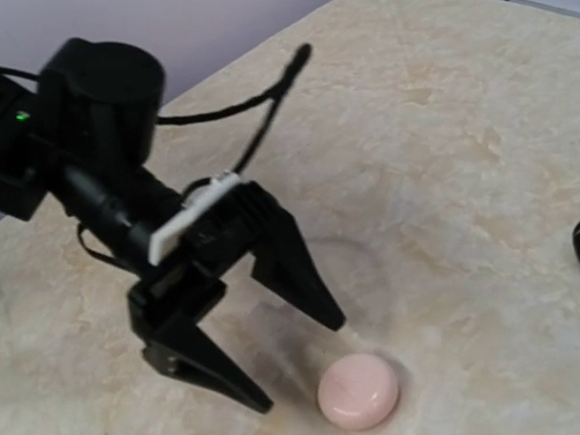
Give me the depth of the spot at x=63, y=6. Use inches.
roughly 28.9 inches
Give me the depth of the spot at x=325, y=279. Use inches.
roughly 17.5 inches
Give me the depth of the spot at x=529, y=39. Use inches.
roughly 22.6 inches
Give me the depth of the spot at x=533, y=300. Use inches.
roughly 14.1 inches
